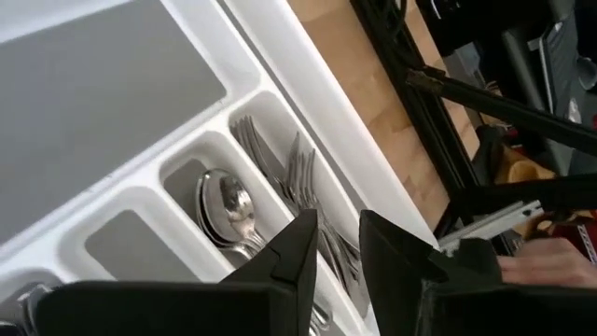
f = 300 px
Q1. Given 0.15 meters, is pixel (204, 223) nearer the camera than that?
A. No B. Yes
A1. A.

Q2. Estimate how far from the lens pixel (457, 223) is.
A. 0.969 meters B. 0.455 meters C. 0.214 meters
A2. B.

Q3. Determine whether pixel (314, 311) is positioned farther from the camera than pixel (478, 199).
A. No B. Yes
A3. A.

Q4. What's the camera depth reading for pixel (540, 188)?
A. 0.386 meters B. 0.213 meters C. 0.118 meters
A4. A.

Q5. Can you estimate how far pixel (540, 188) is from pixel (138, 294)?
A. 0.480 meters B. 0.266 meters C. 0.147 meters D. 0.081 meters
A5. A.

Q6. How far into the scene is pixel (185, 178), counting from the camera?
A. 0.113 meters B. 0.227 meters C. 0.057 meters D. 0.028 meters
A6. B.

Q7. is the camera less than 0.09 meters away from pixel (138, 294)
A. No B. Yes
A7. B.

